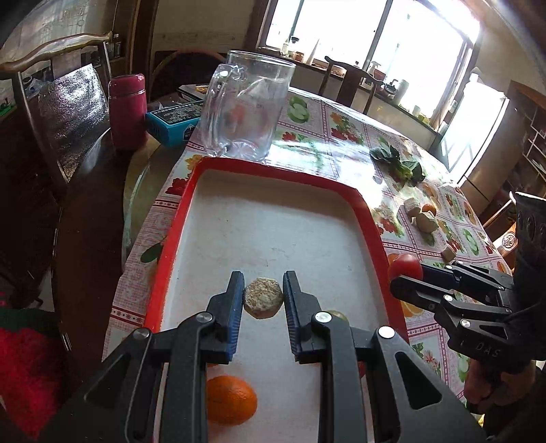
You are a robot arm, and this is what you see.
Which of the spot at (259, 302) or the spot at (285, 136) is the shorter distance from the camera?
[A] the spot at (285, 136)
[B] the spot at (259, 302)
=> B
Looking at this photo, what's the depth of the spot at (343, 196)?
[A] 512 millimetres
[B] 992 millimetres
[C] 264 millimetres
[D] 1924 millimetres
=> C
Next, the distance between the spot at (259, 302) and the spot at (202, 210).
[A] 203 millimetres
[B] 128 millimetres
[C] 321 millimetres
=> B
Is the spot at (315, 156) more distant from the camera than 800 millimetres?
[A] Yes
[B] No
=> B
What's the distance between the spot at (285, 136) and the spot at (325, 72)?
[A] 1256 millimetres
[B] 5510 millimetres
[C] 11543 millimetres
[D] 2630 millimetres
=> A
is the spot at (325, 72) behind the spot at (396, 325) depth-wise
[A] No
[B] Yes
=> B
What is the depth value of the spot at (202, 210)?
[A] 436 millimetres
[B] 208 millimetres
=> B
